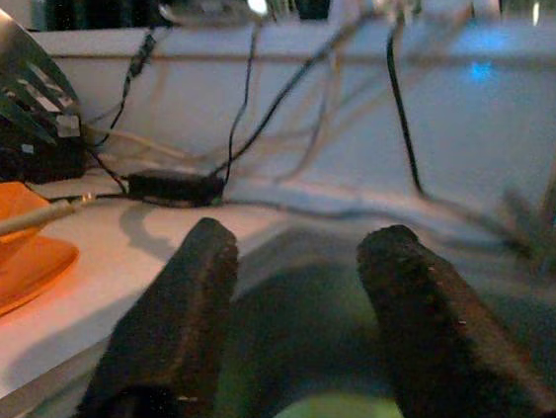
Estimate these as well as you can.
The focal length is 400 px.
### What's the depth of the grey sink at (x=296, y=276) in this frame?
15.1 inches.

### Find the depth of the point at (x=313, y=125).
19.2 inches.

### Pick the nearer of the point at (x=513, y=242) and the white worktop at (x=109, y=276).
The white worktop at (x=109, y=276).

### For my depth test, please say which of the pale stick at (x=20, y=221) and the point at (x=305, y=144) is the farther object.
The point at (x=305, y=144).

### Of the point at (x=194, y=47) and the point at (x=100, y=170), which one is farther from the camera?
The point at (x=100, y=170).

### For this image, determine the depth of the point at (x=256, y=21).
19.0 inches.

